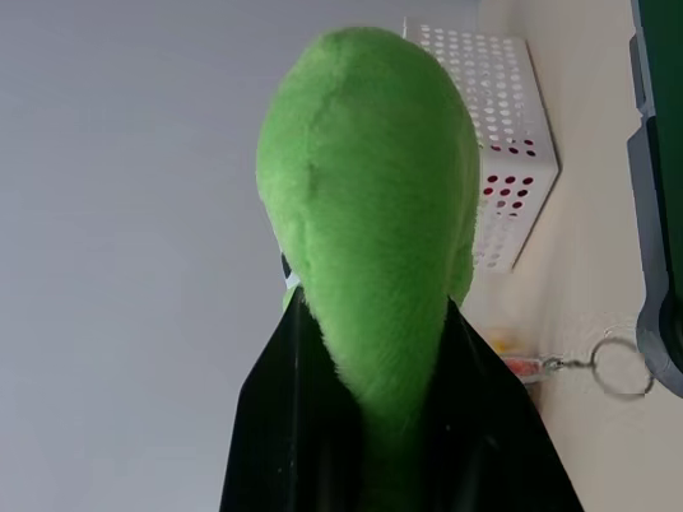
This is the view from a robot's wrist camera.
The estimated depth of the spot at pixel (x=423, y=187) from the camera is 61 millimetres.
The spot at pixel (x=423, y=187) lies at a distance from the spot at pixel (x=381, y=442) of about 32 millimetres.
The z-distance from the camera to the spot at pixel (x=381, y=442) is 63 millimetres.
